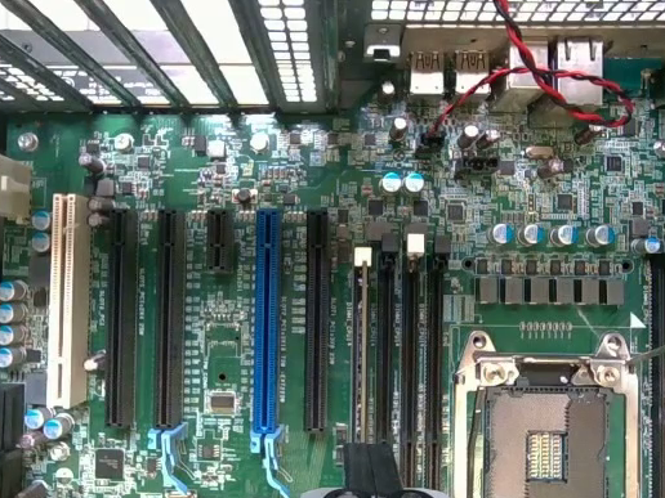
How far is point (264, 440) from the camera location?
0.195 metres

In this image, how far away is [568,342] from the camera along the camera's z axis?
210 millimetres

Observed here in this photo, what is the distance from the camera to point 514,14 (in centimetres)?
17.7

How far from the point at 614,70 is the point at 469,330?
120 mm

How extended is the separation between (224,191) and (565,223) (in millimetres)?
144

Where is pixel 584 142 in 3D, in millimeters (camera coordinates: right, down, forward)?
(105, -45, 213)

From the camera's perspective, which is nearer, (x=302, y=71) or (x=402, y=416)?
(x=302, y=71)

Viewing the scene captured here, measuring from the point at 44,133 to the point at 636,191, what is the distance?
25.4cm

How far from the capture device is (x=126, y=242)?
0.684 feet

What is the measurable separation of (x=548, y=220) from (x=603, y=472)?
107 mm

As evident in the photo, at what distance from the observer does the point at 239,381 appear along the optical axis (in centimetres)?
21.1

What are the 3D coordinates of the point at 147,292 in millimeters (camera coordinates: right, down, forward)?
(-78, 19, 213)

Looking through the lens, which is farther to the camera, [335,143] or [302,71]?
[335,143]

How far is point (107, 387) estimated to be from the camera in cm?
20.4

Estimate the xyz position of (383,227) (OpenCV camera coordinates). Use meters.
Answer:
(0.021, -0.009, 0.210)

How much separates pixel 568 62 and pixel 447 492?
0.174 m

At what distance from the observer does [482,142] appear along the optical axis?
21.0cm

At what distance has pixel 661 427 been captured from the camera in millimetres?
202

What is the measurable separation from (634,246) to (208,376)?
18.7 centimetres

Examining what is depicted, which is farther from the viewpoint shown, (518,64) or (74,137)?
(74,137)

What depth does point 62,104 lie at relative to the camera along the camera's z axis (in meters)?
0.212
